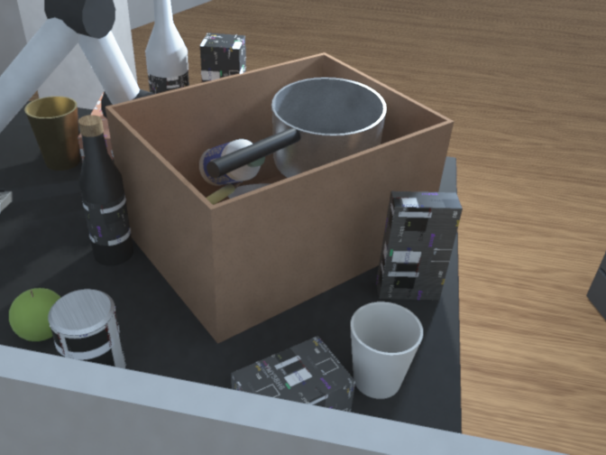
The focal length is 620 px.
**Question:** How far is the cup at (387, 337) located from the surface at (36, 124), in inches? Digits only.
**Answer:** 28.2

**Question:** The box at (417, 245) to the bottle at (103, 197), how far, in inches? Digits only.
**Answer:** 17.4

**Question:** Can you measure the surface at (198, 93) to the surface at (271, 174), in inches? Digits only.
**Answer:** 9.5

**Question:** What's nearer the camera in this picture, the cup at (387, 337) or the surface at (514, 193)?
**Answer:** cup at (387, 337)

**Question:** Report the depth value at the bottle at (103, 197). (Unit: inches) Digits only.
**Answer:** 33.8

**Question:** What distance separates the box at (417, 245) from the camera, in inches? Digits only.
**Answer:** 33.2

